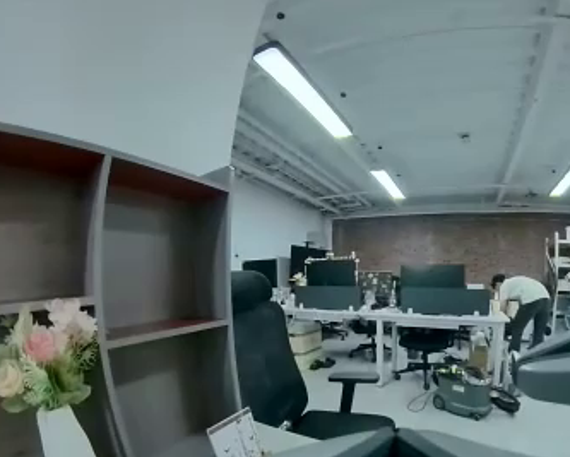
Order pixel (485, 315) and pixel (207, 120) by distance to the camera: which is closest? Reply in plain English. Pixel (207, 120), it seems.
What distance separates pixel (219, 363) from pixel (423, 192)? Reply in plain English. Estimated: 462 cm.
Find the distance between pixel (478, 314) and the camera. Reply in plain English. It's roughly 167 cm from the lens.
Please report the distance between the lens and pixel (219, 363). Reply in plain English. It's 55 cm away.
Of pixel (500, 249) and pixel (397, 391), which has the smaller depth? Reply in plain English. Going with pixel (397, 391).
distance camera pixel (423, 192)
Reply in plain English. Roughly 426 cm from the viewpoint.
